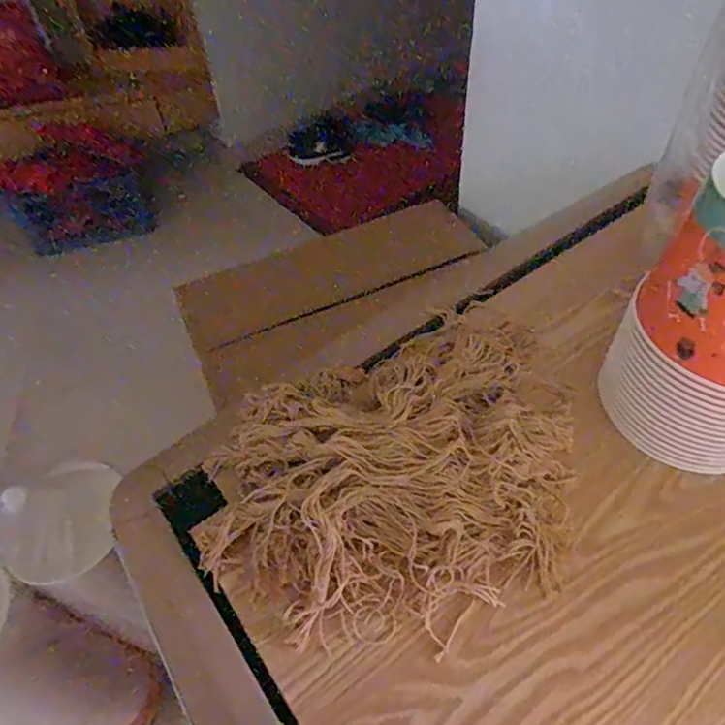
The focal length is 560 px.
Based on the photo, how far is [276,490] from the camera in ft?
1.588

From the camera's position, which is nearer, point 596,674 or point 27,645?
point 596,674

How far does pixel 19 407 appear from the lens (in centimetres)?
53.3

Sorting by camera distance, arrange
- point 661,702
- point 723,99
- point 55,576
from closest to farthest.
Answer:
point 661,702, point 723,99, point 55,576

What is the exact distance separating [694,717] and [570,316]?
39.7cm

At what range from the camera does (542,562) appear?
0.473 metres

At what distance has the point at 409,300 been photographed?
76.4 cm

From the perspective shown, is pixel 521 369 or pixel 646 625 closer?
pixel 646 625

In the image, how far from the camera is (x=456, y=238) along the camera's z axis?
779mm

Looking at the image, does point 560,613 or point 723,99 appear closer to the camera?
point 560,613

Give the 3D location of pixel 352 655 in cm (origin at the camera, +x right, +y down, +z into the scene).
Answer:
(-0.8, 23.2, 44.4)

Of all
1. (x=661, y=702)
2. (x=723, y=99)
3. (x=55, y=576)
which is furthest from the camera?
(x=55, y=576)

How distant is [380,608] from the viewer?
0.459 meters

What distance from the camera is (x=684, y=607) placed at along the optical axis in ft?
1.483

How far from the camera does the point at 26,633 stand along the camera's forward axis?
70.4 centimetres

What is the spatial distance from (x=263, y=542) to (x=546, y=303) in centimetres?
41.6

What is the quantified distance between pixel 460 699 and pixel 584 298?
0.450m

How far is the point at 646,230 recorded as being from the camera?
0.655 metres

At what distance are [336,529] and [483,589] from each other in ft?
0.426

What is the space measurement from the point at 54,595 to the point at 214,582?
0.362m

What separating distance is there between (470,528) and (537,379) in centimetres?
18.8

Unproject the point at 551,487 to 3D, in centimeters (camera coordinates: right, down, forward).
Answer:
(17.2, 11.3, 51.0)

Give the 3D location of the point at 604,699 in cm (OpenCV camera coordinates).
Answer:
(17.9, 24.9, 41.5)
